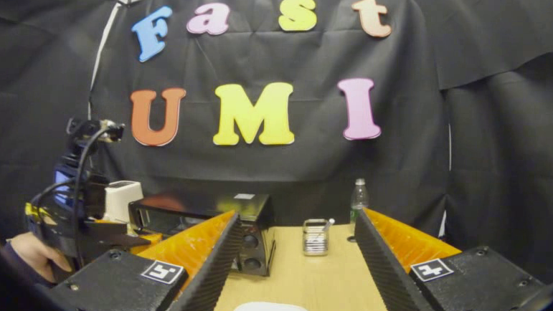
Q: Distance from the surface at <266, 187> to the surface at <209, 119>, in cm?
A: around 42.5 centimetres
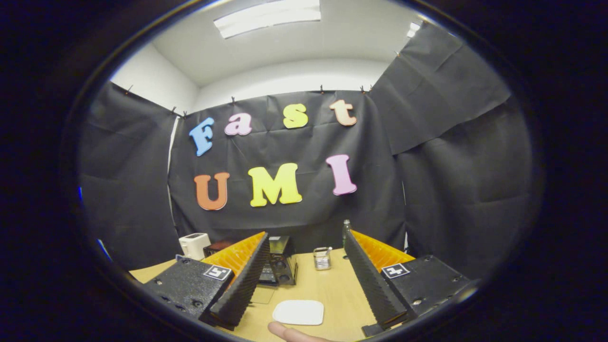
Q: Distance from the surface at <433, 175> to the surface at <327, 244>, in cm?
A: around 83.6 centimetres
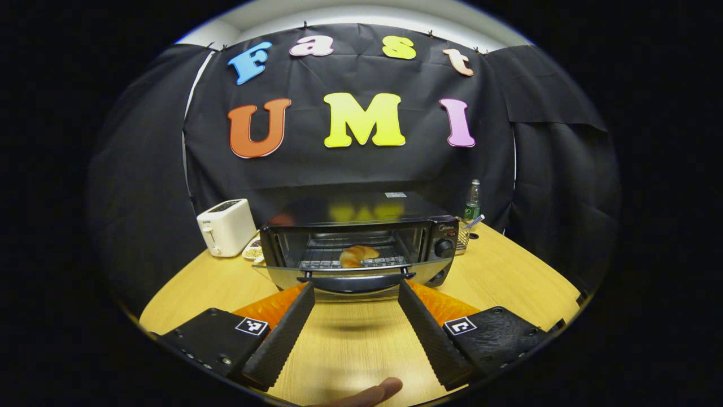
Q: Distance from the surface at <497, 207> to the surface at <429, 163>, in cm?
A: around 48.2 centimetres
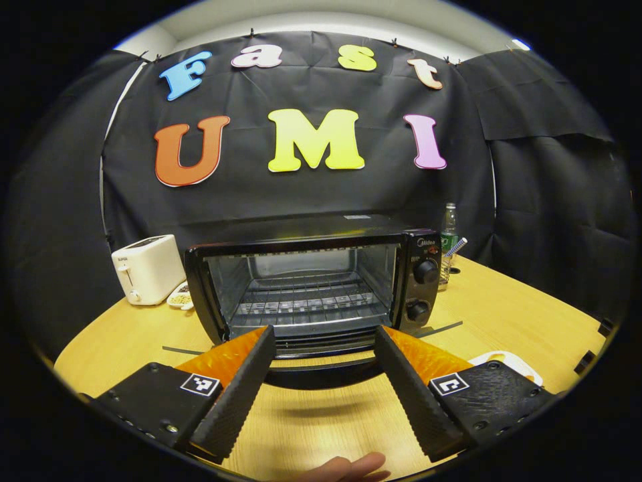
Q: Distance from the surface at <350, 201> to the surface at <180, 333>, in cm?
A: around 61.2 centimetres
